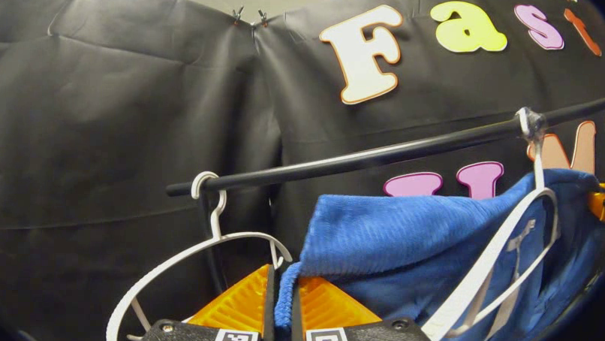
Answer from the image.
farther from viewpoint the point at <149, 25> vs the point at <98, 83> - The point at <149, 25>.
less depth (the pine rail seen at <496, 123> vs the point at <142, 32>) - Not in the image.
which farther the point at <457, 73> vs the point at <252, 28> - The point at <252, 28>.
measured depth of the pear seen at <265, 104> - Not in this picture.
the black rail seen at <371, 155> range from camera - 0.203 m.
